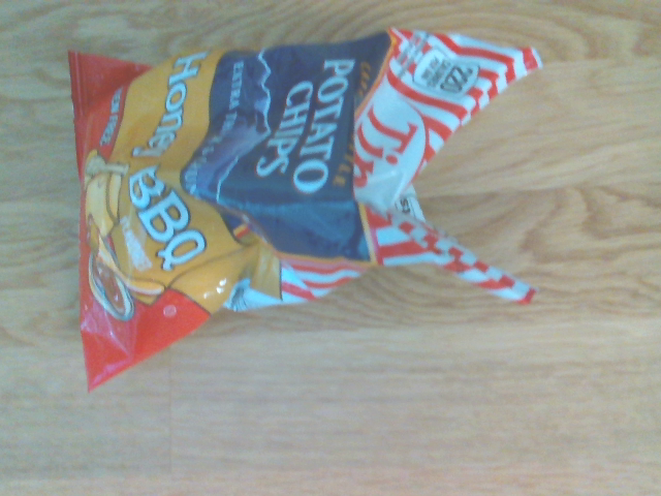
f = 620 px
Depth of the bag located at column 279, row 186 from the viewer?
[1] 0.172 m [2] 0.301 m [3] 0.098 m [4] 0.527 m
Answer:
[1]
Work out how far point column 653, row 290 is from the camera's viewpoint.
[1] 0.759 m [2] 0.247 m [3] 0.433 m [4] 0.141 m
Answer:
[2]
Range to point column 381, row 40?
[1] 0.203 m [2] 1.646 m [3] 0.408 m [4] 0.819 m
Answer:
[1]
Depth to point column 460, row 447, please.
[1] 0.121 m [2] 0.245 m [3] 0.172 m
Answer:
[2]
